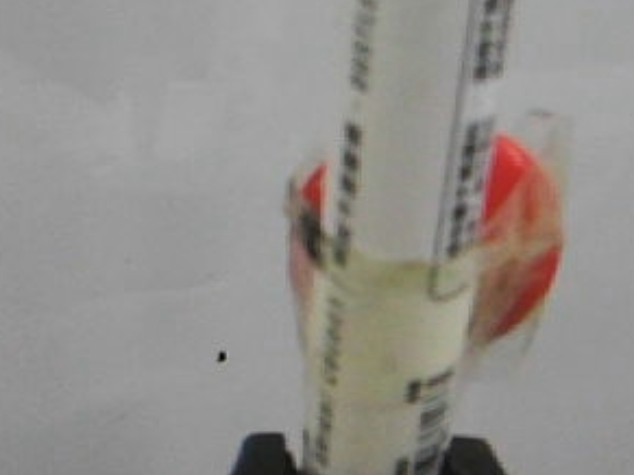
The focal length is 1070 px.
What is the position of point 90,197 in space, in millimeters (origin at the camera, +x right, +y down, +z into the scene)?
(-35, -6, 166)

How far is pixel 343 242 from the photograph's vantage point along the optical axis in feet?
0.306

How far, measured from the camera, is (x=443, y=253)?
0.092 meters

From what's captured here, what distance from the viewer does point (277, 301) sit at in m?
0.188

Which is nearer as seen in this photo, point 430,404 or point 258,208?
point 430,404

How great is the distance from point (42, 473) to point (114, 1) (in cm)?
8.8

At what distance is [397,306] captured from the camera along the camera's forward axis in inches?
3.69

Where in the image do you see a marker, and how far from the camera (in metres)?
[423, 125], 0.085 metres

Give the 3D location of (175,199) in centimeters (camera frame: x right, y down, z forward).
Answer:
(-2.2, -0.6, 17.1)

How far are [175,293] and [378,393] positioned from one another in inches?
3.43

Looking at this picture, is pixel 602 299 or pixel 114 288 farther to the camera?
pixel 602 299

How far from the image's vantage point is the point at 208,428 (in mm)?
199

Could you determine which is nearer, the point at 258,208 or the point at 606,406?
the point at 258,208

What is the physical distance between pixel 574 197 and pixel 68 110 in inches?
3.69

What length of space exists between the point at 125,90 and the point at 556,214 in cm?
7.2

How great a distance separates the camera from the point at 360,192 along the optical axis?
90 mm

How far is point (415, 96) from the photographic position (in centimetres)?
8.4

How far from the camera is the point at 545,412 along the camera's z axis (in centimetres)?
22.9
